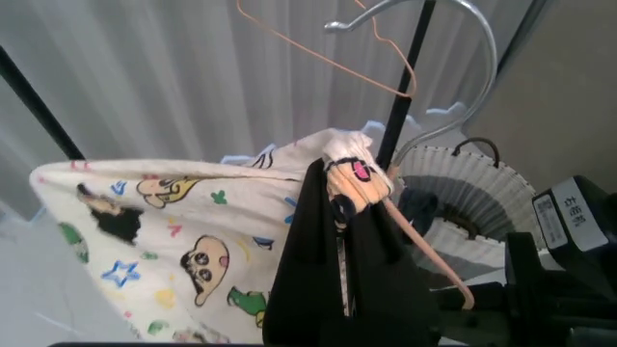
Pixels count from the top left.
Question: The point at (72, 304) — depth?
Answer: 1128mm.

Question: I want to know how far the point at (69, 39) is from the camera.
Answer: 935mm.

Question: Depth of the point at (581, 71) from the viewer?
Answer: 1223mm.

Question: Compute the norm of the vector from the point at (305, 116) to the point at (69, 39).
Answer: 915mm.

